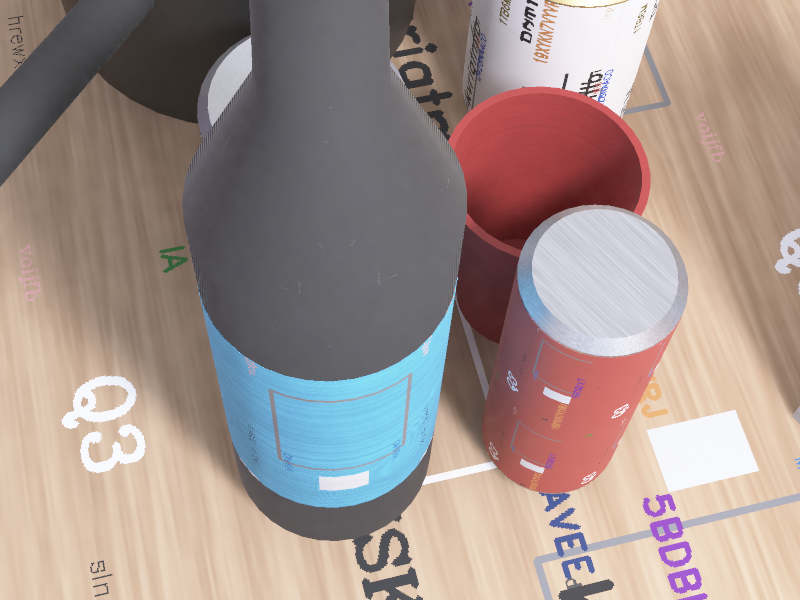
Q: How far back from the lens is the can at (x=580, y=344) in m? Format: JSON
A: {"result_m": 0.398}
Q: Is it the case that the point at (x=44, y=65) lies farther from the camera than the point at (x=619, y=349)? Format: JSON
A: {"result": true}
Q: Depth comparison between the point at (x=593, y=585) and the point at (x=309, y=294): which is farther? Format: JSON
A: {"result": "point at (x=593, y=585)"}
Q: what depth is the cup at (x=534, y=180) at
Report lengths in m. Format: JSON
A: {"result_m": 0.529}
Q: Which has the lower depth value, the point at (x=511, y=134) or the point at (x=444, y=123)? Format: JSON
A: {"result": "point at (x=511, y=134)"}
